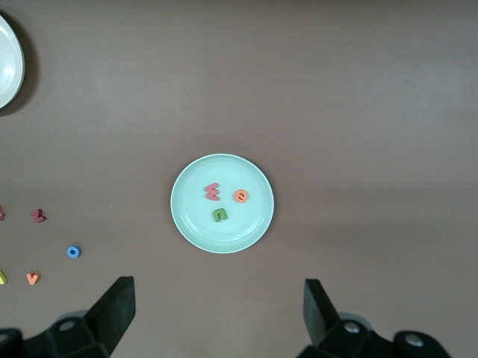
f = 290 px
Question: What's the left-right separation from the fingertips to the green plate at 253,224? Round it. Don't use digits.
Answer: right by four centimetres

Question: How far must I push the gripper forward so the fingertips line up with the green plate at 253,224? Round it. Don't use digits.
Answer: forty-one centimetres

